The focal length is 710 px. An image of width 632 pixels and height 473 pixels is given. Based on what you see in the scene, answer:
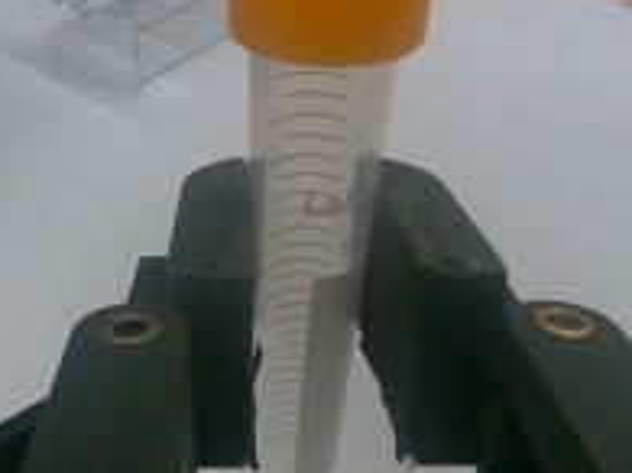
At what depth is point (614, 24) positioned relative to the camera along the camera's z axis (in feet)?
1.30

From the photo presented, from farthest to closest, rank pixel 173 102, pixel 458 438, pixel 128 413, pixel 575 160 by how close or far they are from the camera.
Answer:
1. pixel 173 102
2. pixel 575 160
3. pixel 458 438
4. pixel 128 413

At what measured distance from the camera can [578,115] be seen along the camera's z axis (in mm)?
332

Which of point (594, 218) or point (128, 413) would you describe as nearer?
point (128, 413)

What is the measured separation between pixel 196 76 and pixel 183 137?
0.171ft

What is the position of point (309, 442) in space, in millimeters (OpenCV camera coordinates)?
(-1, 30, 104)

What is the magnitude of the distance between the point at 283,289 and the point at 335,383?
0.064 ft

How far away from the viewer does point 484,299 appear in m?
0.08

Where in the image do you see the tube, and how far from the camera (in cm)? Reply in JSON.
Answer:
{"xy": [316, 179], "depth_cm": 7.6}

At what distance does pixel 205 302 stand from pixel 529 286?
20.0 cm

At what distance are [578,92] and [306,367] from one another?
11.57 inches

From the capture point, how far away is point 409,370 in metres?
0.08

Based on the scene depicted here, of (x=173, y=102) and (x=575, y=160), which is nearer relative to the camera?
(x=575, y=160)

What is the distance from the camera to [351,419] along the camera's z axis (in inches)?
8.36

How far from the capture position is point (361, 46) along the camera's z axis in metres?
0.07

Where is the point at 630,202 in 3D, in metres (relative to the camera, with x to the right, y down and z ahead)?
(0.123, -0.013, 0.288)

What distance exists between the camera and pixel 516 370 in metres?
0.07

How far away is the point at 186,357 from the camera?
2.62 inches
